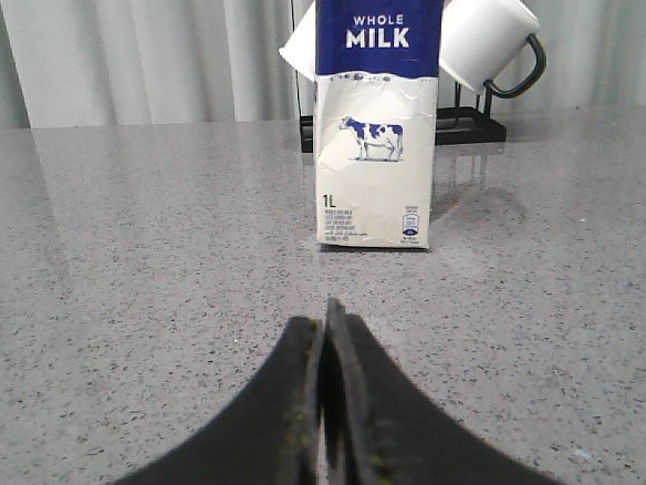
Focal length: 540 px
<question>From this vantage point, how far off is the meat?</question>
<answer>not in view</answer>
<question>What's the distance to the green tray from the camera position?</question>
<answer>not in the image</answer>
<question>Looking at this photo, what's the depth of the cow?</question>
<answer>approx. 32.3cm</answer>
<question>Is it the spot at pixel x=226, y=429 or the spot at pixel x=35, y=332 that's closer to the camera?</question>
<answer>the spot at pixel x=226, y=429</answer>
